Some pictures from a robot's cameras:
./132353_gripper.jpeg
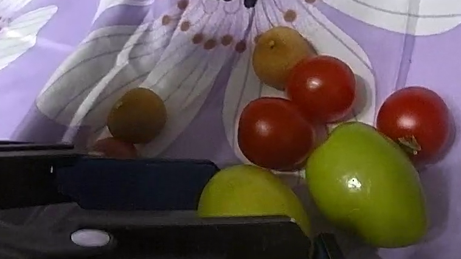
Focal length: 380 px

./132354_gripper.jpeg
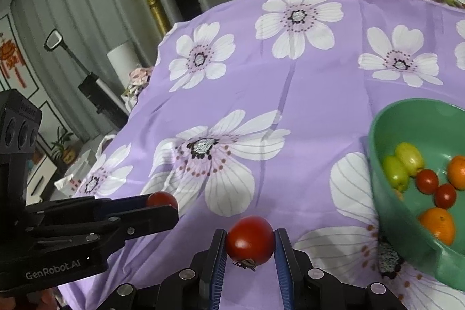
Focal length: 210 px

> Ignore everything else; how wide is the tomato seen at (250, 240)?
2.8 cm.
